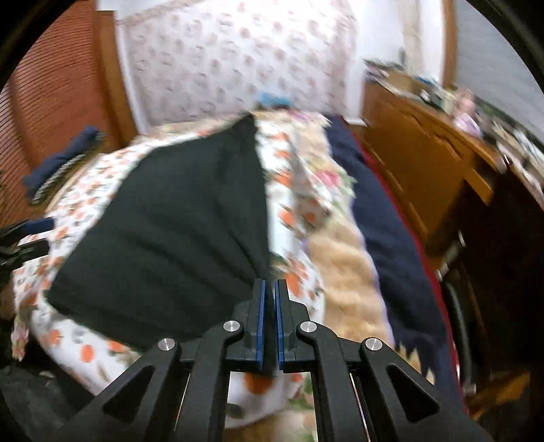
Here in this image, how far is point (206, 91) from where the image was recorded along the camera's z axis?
1.72 meters

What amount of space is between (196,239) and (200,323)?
74 mm

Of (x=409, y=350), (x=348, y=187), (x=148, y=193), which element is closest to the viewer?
(x=148, y=193)

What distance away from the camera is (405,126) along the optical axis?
1.09 m

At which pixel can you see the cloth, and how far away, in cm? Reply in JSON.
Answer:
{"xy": [170, 218], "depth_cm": 19.1}

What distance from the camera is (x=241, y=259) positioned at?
16.8cm

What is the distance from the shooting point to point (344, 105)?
1762 mm

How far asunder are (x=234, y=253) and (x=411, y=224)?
1.35 m

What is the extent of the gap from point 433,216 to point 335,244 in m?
0.85

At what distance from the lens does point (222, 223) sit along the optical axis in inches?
7.53

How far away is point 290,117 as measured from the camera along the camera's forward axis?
47.28 inches

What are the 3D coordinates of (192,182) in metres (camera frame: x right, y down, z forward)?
(-0.091, -0.045, 0.228)

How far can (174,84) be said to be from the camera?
163.4cm

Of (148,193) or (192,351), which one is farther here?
(148,193)

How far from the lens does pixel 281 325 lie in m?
0.08

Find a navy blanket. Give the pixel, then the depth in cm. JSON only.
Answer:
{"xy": [385, 211], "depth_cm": 57.1}

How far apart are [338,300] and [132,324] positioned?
37.3 cm

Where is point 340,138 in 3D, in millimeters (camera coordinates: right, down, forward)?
(341, -411, 955)

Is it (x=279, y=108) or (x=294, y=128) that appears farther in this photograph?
(x=279, y=108)
